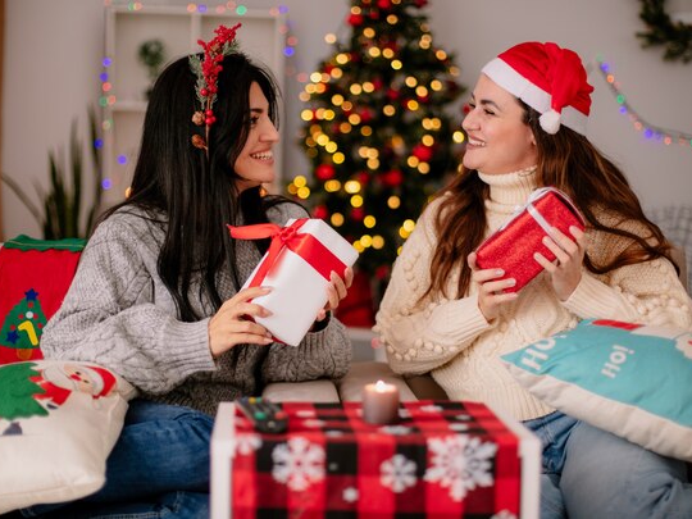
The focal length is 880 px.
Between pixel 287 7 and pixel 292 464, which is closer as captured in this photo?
pixel 292 464

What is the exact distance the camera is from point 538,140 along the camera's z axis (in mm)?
2141

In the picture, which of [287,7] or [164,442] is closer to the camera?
[164,442]

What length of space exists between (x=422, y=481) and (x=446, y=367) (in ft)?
2.98

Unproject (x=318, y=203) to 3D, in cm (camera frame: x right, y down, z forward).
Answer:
(-13, -26, 411)

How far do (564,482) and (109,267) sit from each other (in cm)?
106

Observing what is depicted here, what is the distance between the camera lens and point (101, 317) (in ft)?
6.09

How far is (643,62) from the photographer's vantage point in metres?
4.43

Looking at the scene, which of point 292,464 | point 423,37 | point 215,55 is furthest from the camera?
point 423,37

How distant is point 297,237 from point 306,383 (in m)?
0.48

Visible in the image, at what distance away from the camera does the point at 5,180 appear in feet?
13.7

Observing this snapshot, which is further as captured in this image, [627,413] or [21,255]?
[21,255]

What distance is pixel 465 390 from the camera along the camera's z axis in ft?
6.70

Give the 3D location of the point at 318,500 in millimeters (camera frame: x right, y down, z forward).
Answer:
(-38, 335, 1226)

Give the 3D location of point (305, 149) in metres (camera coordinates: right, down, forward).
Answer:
(-0.19, -0.51, 4.11)

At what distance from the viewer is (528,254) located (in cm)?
182

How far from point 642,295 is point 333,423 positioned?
1.05 meters

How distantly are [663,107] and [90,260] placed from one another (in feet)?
11.0

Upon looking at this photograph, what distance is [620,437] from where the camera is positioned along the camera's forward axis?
167cm

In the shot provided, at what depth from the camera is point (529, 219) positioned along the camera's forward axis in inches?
69.8

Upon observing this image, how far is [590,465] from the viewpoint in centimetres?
168

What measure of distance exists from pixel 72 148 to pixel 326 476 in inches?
129

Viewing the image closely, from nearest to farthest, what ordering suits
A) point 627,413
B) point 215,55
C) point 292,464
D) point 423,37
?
1. point 292,464
2. point 627,413
3. point 215,55
4. point 423,37
